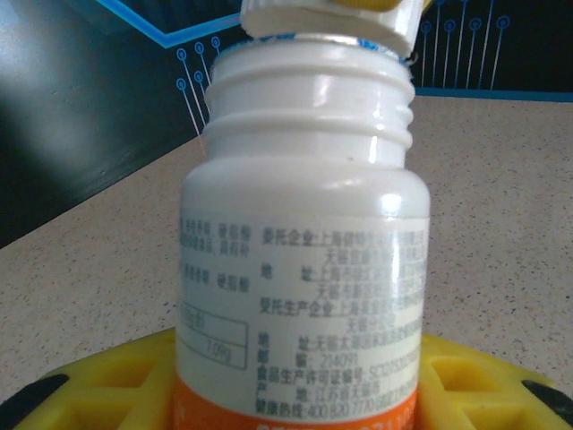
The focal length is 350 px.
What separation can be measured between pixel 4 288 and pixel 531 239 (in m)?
0.476

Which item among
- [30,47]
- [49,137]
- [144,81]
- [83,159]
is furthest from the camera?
[144,81]

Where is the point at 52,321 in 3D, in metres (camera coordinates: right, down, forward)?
(-0.196, 0.089, 0.289)

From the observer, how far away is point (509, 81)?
0.534 metres

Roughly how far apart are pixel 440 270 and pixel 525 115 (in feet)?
1.046

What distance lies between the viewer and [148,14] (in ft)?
1.559

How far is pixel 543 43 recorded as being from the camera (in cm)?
48.6

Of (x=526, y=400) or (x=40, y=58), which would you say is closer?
(x=526, y=400)

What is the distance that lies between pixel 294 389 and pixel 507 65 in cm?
63.5

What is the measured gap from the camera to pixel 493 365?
0.211 ft

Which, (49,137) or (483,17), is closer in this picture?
(49,137)

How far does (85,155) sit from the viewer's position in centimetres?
45.0

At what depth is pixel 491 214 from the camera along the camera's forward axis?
0.999ft

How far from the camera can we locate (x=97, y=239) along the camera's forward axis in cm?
37.9

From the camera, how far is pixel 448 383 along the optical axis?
2.66 inches

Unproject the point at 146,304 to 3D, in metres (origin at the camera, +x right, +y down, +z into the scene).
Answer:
(-0.116, 0.074, 0.287)

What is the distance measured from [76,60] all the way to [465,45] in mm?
556

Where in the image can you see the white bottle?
[304,251]
